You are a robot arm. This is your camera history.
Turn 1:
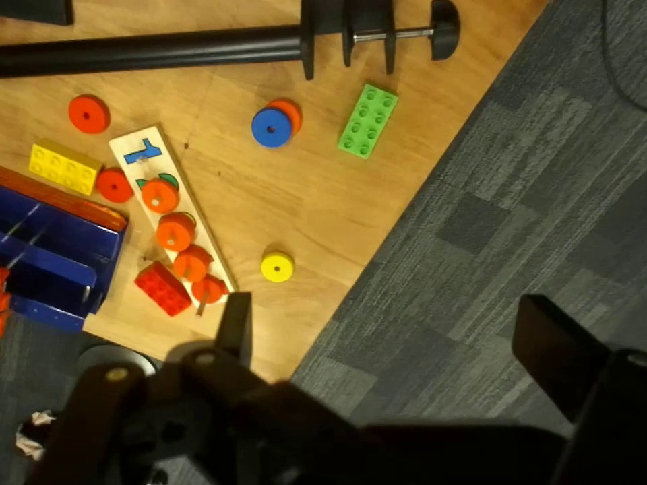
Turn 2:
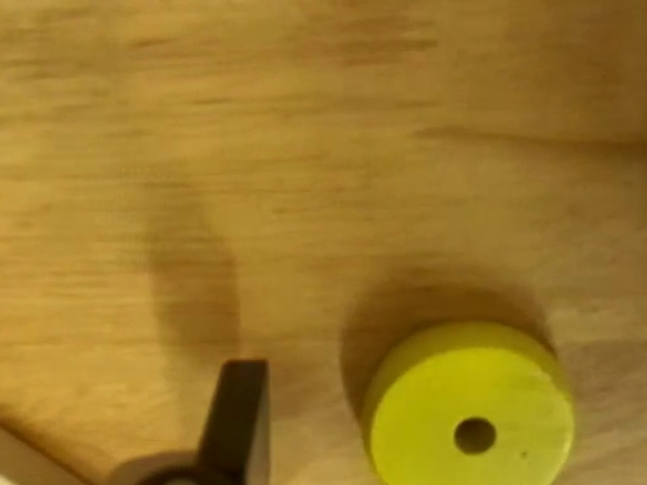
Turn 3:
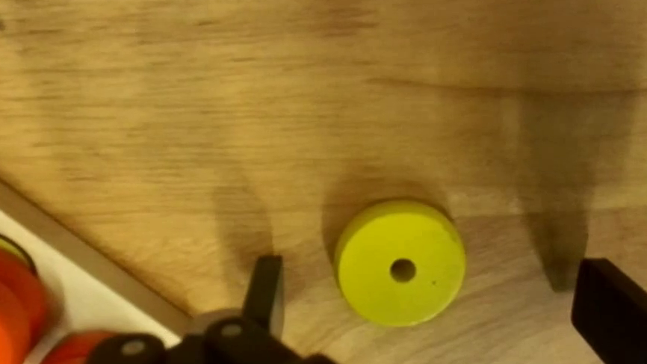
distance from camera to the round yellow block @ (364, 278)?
Around 15.1 cm

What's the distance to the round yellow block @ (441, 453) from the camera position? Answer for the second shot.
Around 16.1 cm

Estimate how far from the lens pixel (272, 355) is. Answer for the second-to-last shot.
Around 16.7 cm

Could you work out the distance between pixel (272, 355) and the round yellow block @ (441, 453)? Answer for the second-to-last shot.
Around 3.4 cm

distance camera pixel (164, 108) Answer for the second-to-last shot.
Around 15.0 cm

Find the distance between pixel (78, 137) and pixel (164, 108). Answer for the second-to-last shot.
Around 1.5 cm

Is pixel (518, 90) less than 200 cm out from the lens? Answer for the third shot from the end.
Yes

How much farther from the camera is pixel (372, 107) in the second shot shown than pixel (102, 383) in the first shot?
4.9 cm

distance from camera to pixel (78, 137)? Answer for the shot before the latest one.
Around 15.1 cm

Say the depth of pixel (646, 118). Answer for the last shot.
Around 14.8 cm

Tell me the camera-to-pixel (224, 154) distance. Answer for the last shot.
Around 15.2 cm

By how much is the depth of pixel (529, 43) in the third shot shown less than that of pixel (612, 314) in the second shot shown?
2.2 cm

